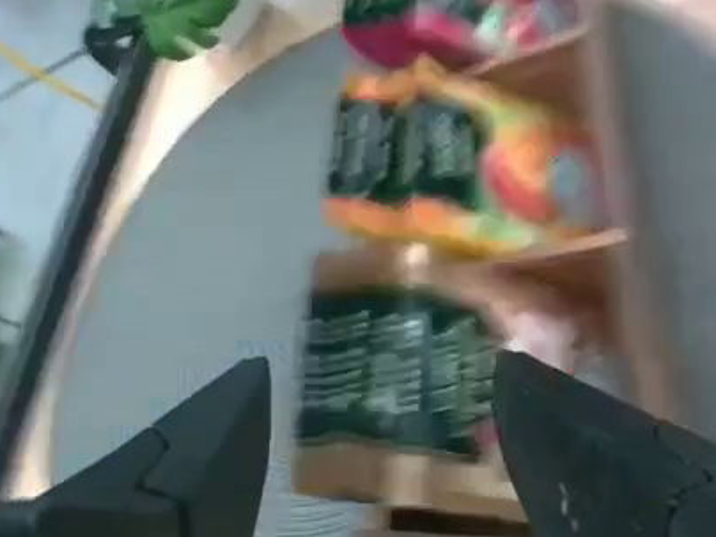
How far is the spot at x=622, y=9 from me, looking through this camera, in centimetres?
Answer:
About 24.5 centimetres.
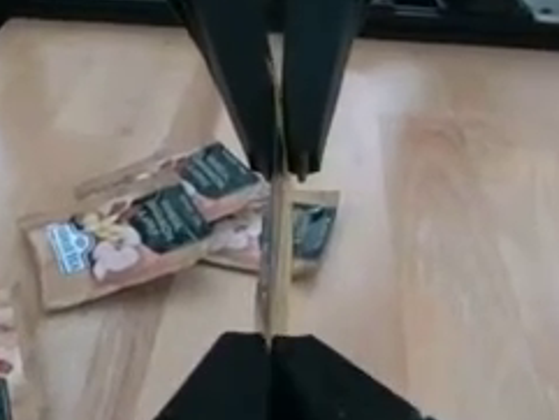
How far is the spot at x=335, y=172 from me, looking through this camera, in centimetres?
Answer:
About 39.6 centimetres.
